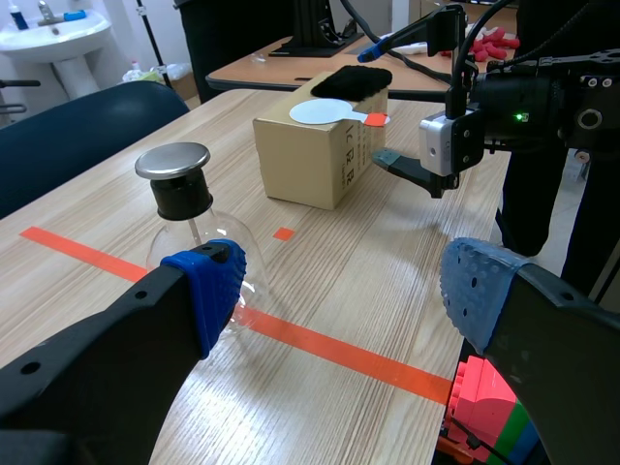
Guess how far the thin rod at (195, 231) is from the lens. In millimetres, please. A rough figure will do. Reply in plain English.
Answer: The camera depth at the thin rod at (195, 231) is 273 millimeters.
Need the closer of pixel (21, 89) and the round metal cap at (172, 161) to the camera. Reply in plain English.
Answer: Between pixel (21, 89) and the round metal cap at (172, 161), the one that comes first in depth is the round metal cap at (172, 161).
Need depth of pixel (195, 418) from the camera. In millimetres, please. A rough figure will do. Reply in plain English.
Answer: Pixel (195, 418) has a depth from the camera of 272 millimeters.
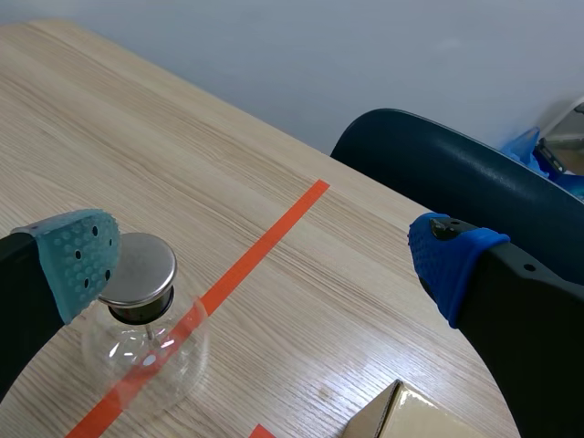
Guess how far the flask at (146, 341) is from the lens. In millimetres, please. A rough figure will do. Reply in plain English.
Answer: The camera depth at the flask at (146, 341) is 230 millimeters.
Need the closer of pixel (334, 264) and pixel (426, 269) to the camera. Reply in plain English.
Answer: Between pixel (334, 264) and pixel (426, 269), the one that comes first in depth is pixel (426, 269).
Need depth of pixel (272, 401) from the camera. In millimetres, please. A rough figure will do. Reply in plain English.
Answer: Pixel (272, 401) has a depth from the camera of 308 millimeters.
